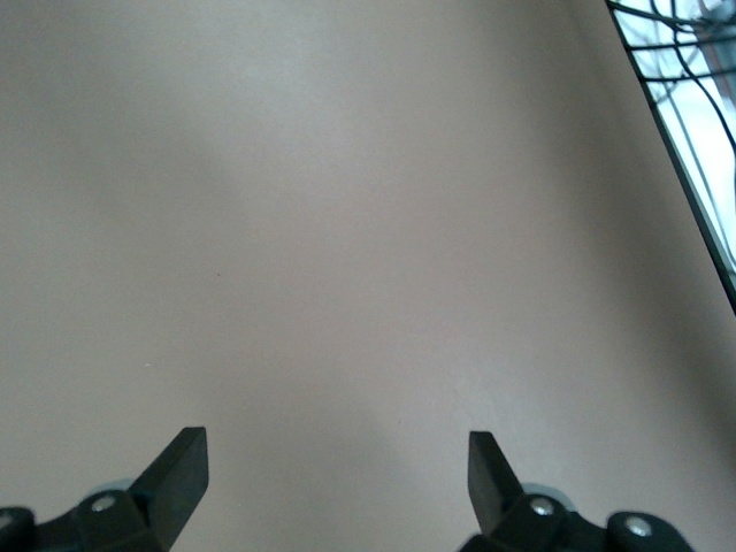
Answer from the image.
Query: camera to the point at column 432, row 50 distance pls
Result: 40.3 cm
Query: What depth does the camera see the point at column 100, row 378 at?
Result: 39.1 cm
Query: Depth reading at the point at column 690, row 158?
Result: 44.3 cm
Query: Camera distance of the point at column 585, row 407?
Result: 45.2 cm
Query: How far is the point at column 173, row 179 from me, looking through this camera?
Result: 38.5 cm
